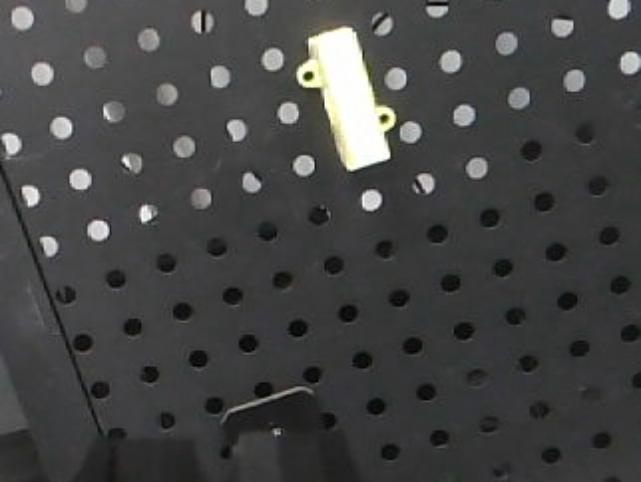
Measured from the camera, point [498, 138] is 11.1 inches away.
The estimated depth of point [80, 40] from the camera is 10.3 inches.
In camera coordinates, point [160, 307] has a depth of 11.1 inches.
From the viewpoint of this photo, point [267, 249] is 11.1 inches away.
Along the camera's viewing axis, point [444, 395] is 11.7 inches out.
Measured from the camera, point [568, 419] is 12.0 inches away.
